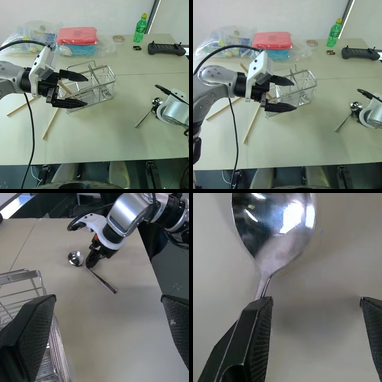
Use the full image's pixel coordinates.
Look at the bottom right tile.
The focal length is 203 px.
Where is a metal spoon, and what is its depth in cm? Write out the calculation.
Position in the image: (271, 212)
Endpoints: (239, 234), (316, 212)
Size in the image = √((316 - 239)² + (234 - 212)²) = 80 px
Real size ≈ 3.8 cm
Depth = focal length · real size / size in the image = 203 · 3.8 / 80 = 9.6 cm
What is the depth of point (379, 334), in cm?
8.1
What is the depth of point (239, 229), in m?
0.099
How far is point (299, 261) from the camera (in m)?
0.102
